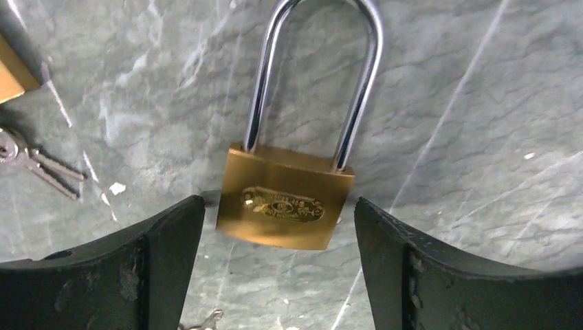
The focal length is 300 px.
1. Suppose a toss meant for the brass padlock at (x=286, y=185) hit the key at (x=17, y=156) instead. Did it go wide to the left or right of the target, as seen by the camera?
left
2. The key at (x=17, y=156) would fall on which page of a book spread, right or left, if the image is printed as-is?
left
